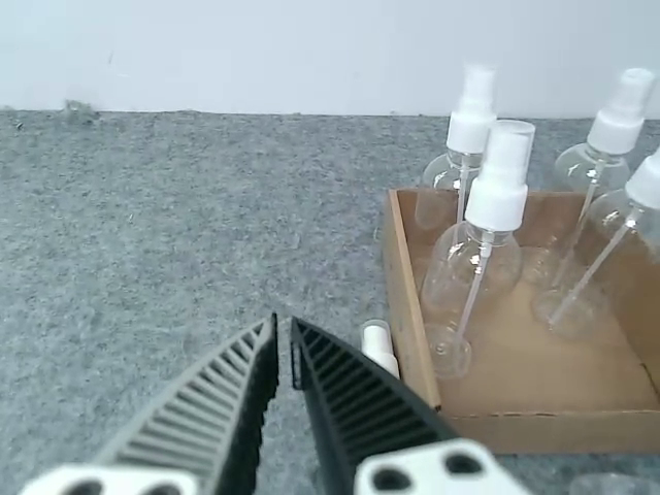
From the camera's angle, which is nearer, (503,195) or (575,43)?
(503,195)

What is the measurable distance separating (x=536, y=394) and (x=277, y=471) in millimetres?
166

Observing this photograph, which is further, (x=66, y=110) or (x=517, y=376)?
(x=66, y=110)

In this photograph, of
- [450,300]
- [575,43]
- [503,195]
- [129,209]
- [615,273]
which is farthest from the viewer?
[575,43]

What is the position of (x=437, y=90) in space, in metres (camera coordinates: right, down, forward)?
(0.120, -0.179, 0.517)

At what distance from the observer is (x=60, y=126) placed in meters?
0.478

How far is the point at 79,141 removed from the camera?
1.503 feet

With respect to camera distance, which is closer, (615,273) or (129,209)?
(615,273)

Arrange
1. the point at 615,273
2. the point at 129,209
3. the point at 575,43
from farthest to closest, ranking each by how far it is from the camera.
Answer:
the point at 575,43
the point at 129,209
the point at 615,273

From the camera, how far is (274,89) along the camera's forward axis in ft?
1.654

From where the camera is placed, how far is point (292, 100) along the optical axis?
0.514 m

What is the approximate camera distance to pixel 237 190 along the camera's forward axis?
1.368 feet

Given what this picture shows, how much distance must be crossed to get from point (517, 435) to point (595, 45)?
434 mm

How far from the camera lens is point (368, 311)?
32.6 centimetres

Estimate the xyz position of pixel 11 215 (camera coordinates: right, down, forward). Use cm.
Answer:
(-25.8, -3.0, 37.9)

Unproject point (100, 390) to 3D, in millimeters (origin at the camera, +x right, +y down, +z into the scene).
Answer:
(-133, 81, 272)

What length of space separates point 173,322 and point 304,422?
112 millimetres

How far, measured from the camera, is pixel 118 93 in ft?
1.626

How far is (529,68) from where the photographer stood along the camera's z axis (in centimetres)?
50.0

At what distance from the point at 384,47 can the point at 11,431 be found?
17.53 inches

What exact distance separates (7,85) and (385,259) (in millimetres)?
438

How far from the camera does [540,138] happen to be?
51.2 centimetres

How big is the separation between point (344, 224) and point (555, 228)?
0.162 metres
